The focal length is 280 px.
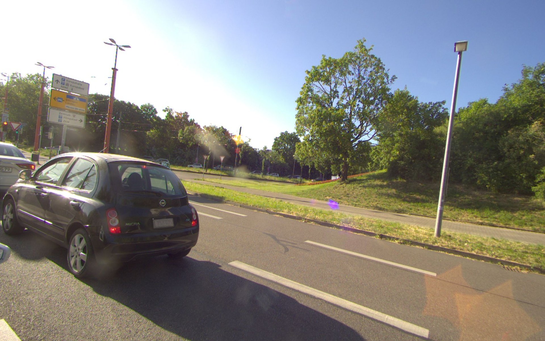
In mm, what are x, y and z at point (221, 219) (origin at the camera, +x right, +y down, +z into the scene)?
(-1658, 1256, 8930)

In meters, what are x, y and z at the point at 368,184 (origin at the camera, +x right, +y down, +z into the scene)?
(7.44, 0.48, 22.07)

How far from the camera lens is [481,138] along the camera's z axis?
18891 millimetres

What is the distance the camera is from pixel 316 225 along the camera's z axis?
1014cm

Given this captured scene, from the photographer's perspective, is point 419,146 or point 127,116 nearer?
point 419,146

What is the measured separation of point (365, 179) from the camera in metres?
23.7

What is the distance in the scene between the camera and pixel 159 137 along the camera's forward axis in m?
71.8

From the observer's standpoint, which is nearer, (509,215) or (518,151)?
(509,215)

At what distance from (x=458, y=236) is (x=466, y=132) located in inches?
544

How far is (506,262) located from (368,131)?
18.9 meters

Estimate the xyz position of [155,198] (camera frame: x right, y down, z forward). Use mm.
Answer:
(-1632, 270, 3850)

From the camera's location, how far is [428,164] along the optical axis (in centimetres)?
1944

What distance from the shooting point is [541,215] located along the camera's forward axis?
13.8 m

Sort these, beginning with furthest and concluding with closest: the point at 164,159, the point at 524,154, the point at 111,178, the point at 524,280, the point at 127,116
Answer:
1. the point at 164,159
2. the point at 127,116
3. the point at 524,154
4. the point at 524,280
5. the point at 111,178

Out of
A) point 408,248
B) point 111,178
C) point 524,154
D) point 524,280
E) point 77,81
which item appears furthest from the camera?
point 77,81

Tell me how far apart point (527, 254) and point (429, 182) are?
41.1ft

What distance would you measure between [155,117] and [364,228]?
75.0m

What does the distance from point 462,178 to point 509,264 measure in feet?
41.2

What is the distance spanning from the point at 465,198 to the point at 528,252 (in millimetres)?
9377

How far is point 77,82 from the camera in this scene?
66.7 feet

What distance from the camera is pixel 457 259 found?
24.6 feet

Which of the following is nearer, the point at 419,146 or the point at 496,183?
the point at 496,183

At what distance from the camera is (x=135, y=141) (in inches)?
2530
